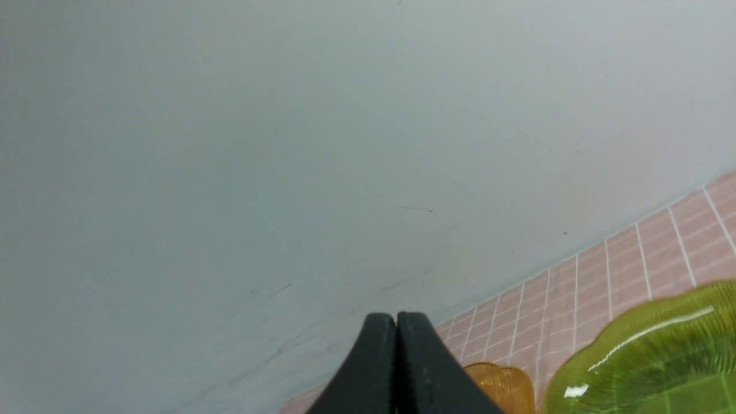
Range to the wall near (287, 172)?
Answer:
61.0cm
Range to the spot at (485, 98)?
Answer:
58.1cm
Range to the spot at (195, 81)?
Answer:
56.3cm
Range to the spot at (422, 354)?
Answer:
9.4cm
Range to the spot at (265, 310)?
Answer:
68.8cm
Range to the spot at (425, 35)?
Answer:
55.4cm
